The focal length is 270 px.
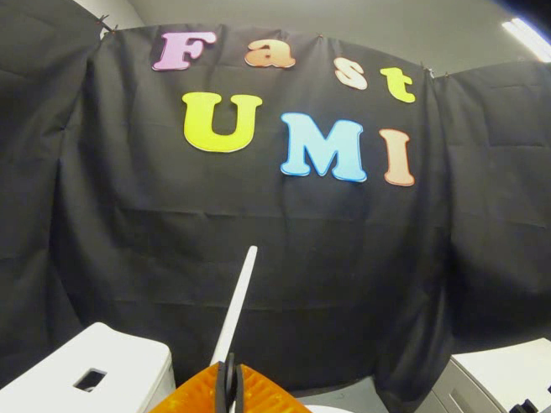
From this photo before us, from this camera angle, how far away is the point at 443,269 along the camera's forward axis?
1.121 metres

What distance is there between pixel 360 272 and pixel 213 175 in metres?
0.754

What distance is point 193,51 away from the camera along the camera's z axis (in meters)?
1.156

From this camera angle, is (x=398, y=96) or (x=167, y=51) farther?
(x=398, y=96)

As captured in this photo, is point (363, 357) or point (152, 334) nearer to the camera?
point (152, 334)

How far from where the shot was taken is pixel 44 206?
762 millimetres

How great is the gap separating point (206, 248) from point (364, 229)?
658 millimetres

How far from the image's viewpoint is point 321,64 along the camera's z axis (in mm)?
1256

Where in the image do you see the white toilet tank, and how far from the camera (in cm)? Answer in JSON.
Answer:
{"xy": [86, 394], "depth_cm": 21.8}

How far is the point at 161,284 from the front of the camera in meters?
0.931

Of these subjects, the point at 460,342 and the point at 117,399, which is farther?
the point at 460,342

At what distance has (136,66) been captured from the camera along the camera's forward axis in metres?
1.056

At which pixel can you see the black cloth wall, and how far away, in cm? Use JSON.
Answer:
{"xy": [161, 222], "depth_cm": 96.2}

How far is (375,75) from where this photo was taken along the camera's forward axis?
1.316 meters

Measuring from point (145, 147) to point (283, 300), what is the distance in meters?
0.890

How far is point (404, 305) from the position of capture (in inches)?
46.11

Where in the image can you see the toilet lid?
[236, 303]

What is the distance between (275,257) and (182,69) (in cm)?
108.3

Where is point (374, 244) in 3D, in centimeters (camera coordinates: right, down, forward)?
(43.1, 17.4, 113.2)

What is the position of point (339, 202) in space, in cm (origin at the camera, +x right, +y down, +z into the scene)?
(26.5, -2.4, 111.8)
